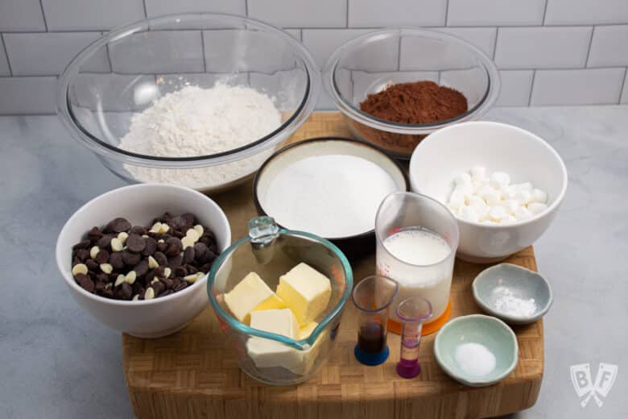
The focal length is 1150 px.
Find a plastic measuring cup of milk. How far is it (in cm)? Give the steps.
Pixel: (417, 253)
Edges: (407, 192), (430, 332)
Size in pixels = sqrt((430 - 407)^2 + (332 - 192)^2) = 142 px
Actual size: about 12.0 cm
Depth = focal length * actual size / size in pixels = 1150 * 12.0 / 142 = 97.2 cm
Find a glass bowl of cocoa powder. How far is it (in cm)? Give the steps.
Pixel: (408, 85)
Edges: (326, 89), (498, 80)
Size in pixels = sqrt((498 - 326)^2 + (89 - 80)^2) = 172 px
Actual size: about 17.7 cm
Depth = focal length * actual size / size in pixels = 1150 * 17.7 / 172 = 118.3 cm
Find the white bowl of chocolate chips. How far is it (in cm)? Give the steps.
Pixel: (143, 256)
Edges: (68, 285), (227, 224)
Size in pixels = sqrt((227 - 68)^2 + (285 - 224)^2) = 170 px
Actual size: about 14.5 cm
Depth = focal length * actual size / size in pixels = 1150 * 14.5 / 170 = 98.1 cm
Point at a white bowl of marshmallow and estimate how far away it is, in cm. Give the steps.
Pixel: (490, 184)
Edges: (421, 141), (550, 221)
Size in pixels = sqrt((550 - 421)^2 + (221 - 141)^2) = 152 px
Actual size: about 13.9 cm
Depth = focal length * actual size / size in pixels = 1150 * 13.9 / 152 = 105.2 cm
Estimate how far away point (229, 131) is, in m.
1.092
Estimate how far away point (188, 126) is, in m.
1.087
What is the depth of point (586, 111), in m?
1.371
